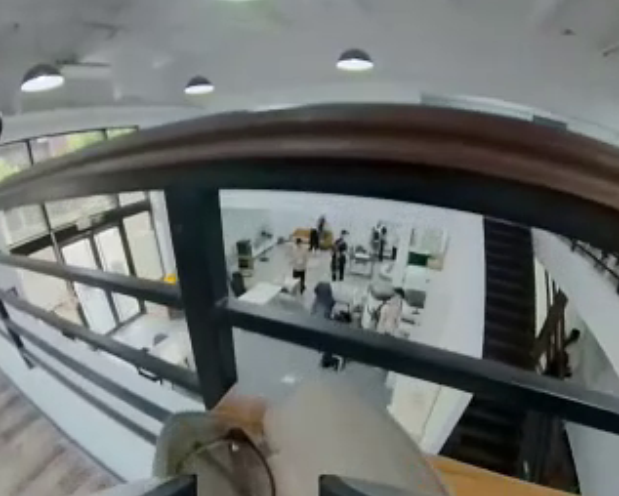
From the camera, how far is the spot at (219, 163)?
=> 29.8 cm
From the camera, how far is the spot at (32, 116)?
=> 355.9 cm
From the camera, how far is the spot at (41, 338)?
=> 88.3 cm
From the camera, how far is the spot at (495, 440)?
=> 306.4 cm
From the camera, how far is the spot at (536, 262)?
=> 521.3 cm
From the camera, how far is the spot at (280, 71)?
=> 598.3 cm
